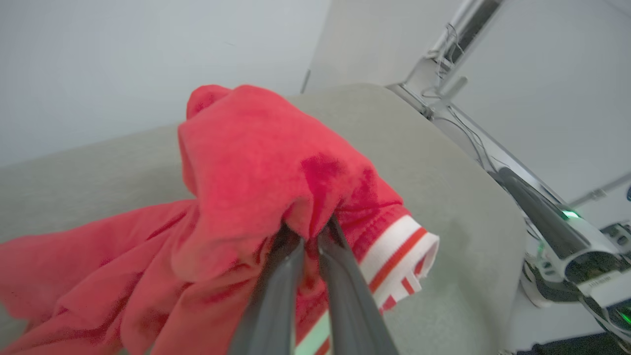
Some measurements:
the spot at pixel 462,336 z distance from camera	0.272 metres
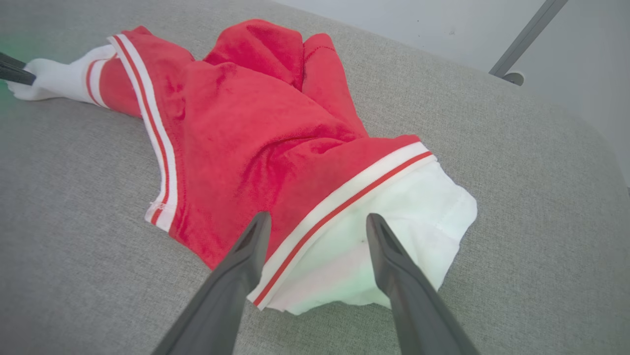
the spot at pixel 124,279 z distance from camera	0.168 metres
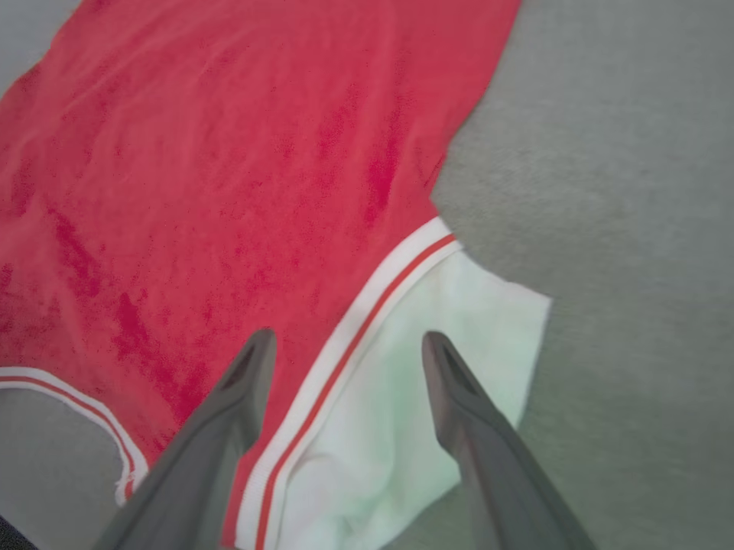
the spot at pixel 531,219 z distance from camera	0.171 metres
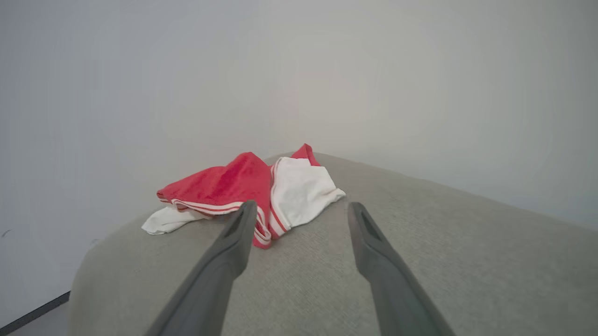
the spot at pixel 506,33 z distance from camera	0.326 metres
